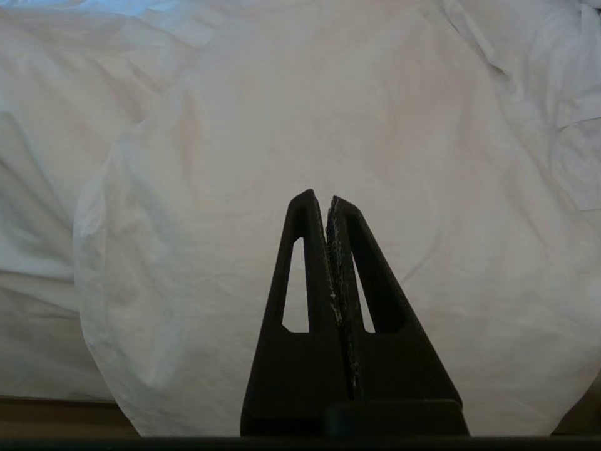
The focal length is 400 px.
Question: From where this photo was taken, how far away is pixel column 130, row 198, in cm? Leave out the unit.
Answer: 26.6

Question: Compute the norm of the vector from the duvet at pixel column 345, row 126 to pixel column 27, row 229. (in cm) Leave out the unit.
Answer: 28.3

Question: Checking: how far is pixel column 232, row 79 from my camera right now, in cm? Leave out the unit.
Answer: 32.6

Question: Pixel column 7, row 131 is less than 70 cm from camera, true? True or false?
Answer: true

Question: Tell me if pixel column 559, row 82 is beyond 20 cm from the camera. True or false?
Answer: true

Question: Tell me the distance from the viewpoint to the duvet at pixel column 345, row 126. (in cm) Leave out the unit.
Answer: 28.7

